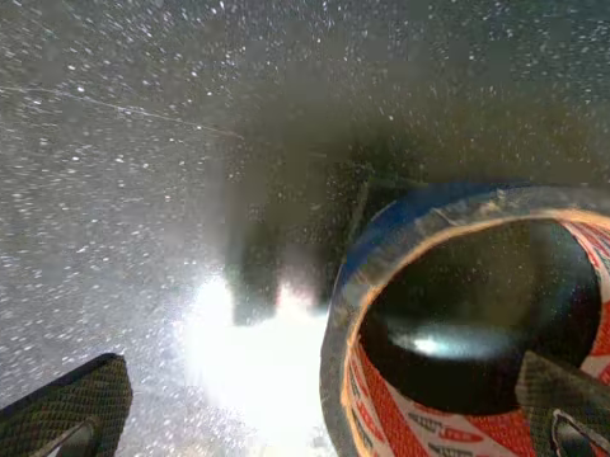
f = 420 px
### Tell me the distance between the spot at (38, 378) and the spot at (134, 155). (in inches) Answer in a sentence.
The straight-line distance between the spot at (38, 378) and the spot at (134, 155) is 3.8 in.

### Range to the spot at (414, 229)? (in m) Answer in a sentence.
The spot at (414, 229) sits 0.083 m from the camera.

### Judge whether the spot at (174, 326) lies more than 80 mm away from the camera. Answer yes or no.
Yes.

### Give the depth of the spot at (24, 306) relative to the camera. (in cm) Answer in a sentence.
The spot at (24, 306) sits 16.4 cm from the camera.

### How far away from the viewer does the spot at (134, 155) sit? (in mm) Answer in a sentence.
In camera coordinates, the spot at (134, 155) has a depth of 150 mm.

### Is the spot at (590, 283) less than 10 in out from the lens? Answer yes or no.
Yes.

